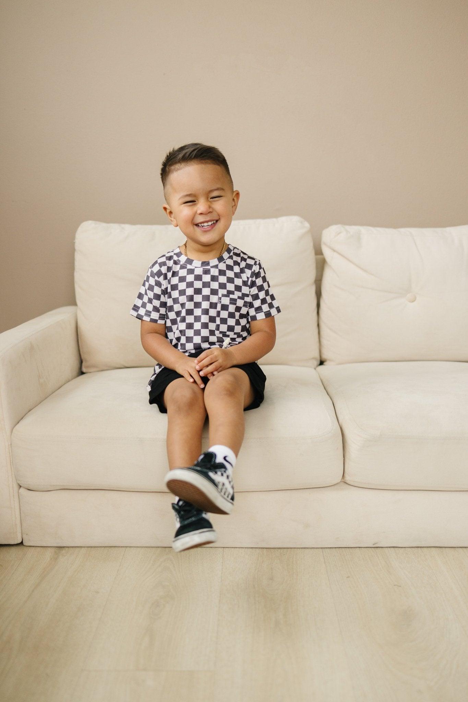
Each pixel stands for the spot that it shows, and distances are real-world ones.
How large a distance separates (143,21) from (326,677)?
2.15 meters

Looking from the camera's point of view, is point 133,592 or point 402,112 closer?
point 133,592

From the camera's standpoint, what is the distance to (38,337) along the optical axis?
1.57 metres

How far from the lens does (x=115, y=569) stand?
133cm

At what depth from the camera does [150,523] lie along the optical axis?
1.39m

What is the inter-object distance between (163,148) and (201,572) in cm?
155

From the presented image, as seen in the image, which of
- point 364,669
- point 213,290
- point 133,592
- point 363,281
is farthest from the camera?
point 363,281

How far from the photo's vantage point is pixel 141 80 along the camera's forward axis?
2045 millimetres

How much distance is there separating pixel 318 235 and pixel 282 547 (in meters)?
1.28

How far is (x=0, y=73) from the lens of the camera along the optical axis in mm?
2041

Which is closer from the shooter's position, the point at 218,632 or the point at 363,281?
the point at 218,632

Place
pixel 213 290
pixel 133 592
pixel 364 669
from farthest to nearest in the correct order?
pixel 213 290 > pixel 133 592 > pixel 364 669

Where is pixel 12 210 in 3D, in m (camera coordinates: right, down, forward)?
(-0.88, -0.56, 2.14)

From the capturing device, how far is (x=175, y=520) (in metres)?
1.22

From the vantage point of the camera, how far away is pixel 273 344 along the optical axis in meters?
1.51

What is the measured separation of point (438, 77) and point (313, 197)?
25.2 inches

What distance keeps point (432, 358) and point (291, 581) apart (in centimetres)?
95

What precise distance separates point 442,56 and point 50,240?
5.50 feet

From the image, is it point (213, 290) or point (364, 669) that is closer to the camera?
point (364, 669)

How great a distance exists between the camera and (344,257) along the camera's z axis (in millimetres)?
1880

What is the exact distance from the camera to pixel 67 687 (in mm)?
992

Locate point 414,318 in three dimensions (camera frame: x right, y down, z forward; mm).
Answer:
(611, -111, 1827)

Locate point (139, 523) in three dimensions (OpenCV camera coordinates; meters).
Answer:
(-0.24, 0.45, 1.39)
